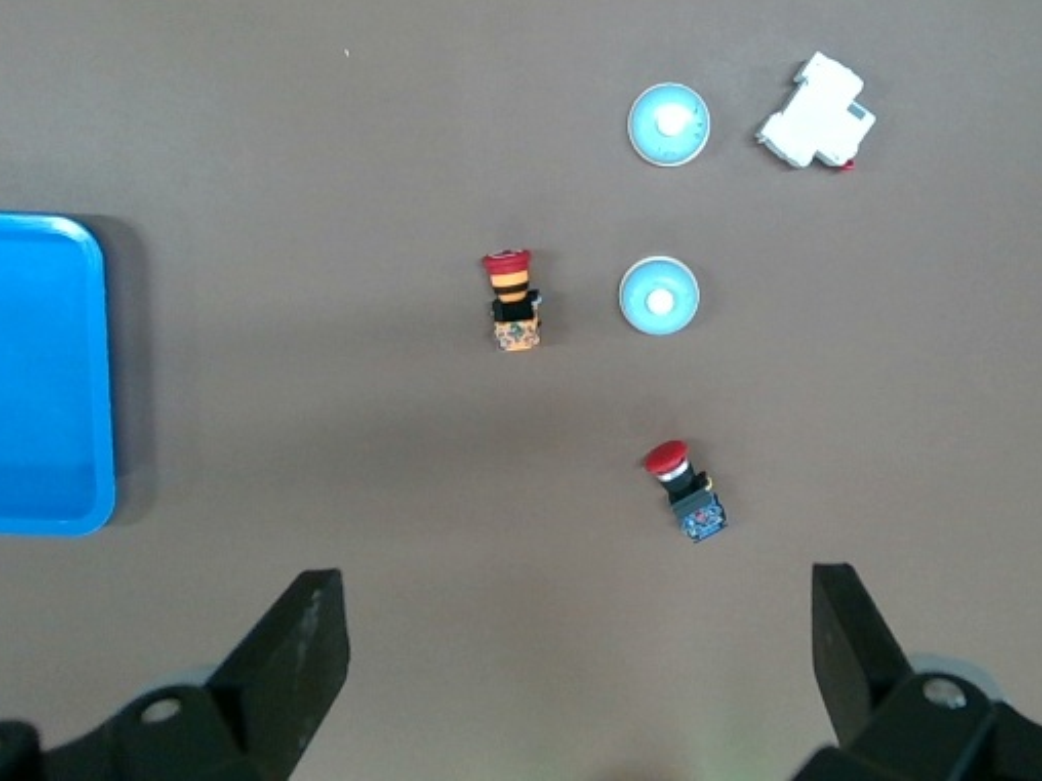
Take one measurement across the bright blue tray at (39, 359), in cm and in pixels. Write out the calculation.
Actual span ≈ 26.4 cm
Edge pixels: (42, 216), (42, 533)
Span in pixels = 533 − 216 = 317 px
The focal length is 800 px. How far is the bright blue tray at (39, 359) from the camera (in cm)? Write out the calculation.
Depth = focal length × actual span / span in pixels = 800 × 26.4 / 317 = 66.6 cm
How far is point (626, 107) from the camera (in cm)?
62.8
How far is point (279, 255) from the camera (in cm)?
64.4
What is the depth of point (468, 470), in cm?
67.0
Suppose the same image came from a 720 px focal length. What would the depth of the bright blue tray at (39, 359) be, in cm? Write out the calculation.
Depth = focal length × actual span / span in pixels = 720 × 26.4 / 317 = 60.0 cm
